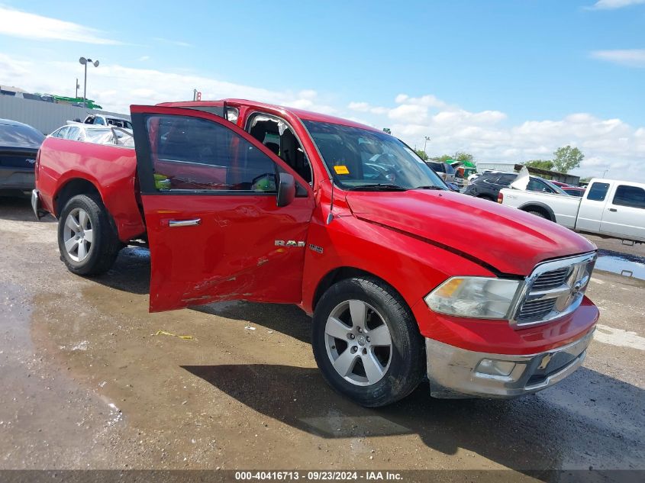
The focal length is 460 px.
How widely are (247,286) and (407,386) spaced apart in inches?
53.9

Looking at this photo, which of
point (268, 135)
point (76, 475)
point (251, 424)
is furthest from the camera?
point (268, 135)

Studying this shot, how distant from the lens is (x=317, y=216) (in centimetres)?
332

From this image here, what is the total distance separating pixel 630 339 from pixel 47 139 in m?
7.26

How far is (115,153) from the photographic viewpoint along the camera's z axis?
464 cm

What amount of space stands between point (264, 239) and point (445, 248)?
52.0 inches

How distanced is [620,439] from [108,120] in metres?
23.6

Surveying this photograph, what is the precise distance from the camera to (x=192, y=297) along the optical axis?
3342 millimetres

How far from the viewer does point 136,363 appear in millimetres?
3445

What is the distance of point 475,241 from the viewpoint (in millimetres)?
2697

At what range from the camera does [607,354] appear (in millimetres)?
4629

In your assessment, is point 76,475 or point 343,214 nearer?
point 76,475

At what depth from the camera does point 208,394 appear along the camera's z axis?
3131 millimetres

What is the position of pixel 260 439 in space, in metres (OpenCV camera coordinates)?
(-0.37, 1.18, 2.72)

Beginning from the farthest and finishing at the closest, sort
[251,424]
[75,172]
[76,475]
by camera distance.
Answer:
[75,172] > [251,424] > [76,475]

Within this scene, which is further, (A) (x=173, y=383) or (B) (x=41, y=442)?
(A) (x=173, y=383)

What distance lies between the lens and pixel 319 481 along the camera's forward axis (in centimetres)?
245

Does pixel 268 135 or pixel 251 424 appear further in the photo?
pixel 268 135

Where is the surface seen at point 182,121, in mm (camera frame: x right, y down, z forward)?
(-1069, -912, 3471)

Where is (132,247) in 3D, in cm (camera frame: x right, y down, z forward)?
(-286, 9, 686)

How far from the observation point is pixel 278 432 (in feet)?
9.21

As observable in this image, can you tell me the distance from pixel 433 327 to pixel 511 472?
0.97m

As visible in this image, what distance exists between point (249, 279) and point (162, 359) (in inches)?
37.5
